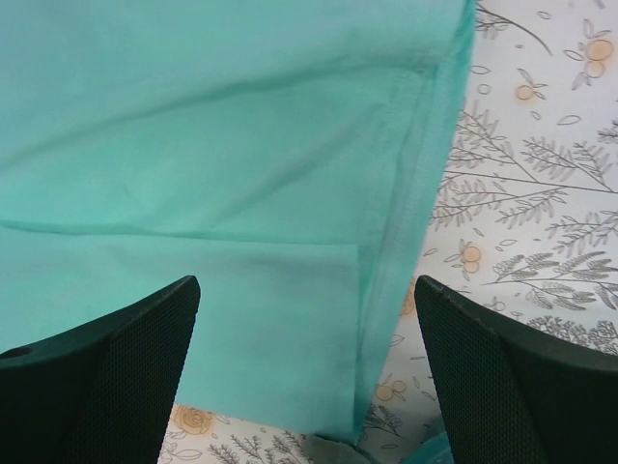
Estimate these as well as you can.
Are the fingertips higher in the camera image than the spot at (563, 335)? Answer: Yes.
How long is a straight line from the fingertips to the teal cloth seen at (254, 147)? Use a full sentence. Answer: Distance from the claw tips to the teal cloth seen at (254, 147) is estimated at 0.125 meters.
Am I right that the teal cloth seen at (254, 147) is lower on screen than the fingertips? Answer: No.
